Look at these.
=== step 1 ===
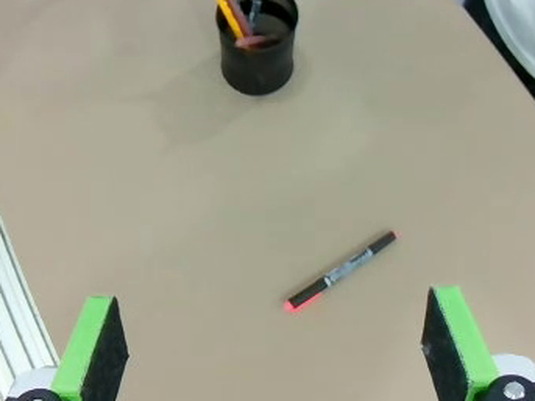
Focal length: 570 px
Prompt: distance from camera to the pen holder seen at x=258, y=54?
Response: 21.0 inches

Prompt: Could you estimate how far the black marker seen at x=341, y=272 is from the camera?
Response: 21.9 inches

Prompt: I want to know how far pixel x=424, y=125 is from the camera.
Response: 24.0 inches

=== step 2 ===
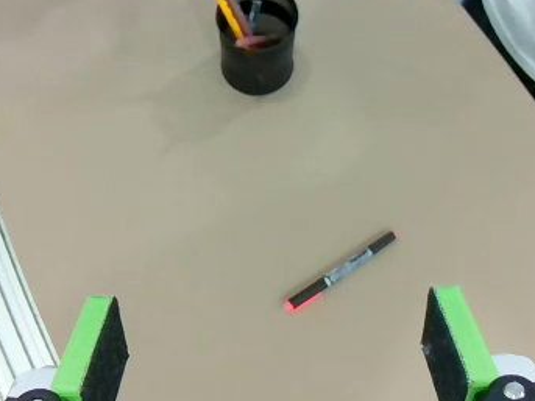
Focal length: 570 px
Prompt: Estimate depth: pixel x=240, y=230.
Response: 22.7 inches

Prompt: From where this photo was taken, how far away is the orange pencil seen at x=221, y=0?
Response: 20.7 inches

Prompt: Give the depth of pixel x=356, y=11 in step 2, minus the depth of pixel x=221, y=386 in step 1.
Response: 4.5 inches

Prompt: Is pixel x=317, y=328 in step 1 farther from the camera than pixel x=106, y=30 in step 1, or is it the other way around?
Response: Pixel x=106, y=30 in step 1

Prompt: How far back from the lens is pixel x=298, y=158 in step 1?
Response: 23.5 inches

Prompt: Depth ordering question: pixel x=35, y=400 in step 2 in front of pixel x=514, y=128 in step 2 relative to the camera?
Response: Yes

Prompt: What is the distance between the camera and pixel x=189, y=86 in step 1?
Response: 24.4 inches

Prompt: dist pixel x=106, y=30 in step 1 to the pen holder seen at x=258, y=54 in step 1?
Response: 8.7 inches

